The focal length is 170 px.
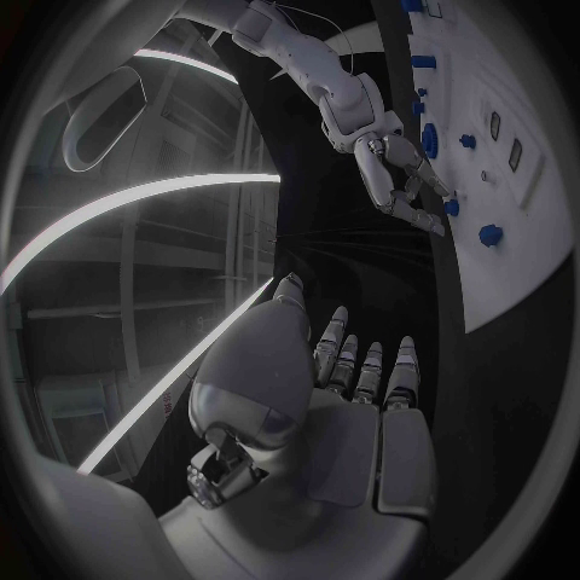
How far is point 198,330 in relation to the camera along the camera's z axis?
2.13 meters

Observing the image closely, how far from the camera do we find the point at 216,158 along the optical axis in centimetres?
213.0

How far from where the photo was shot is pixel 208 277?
7.229 ft

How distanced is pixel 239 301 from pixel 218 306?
1.285 ft

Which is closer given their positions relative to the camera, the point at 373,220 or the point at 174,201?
the point at 373,220

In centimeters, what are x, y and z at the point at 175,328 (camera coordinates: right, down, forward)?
(-167.8, 43.1, 196.9)

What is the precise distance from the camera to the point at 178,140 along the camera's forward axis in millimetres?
1622

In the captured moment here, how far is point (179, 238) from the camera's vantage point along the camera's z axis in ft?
6.11

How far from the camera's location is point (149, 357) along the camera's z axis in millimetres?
1663

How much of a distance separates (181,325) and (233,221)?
145.0 cm

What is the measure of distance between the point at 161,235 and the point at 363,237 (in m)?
2.31

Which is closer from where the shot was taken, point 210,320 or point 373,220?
point 373,220

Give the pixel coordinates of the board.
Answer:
(521,242)

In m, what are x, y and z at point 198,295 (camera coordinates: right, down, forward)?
(-1.355, 0.054, 2.131)

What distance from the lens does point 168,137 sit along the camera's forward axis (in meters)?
1.49

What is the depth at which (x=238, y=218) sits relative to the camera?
7.458ft

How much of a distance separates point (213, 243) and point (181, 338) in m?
1.23

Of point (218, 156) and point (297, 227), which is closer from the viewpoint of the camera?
point (297, 227)
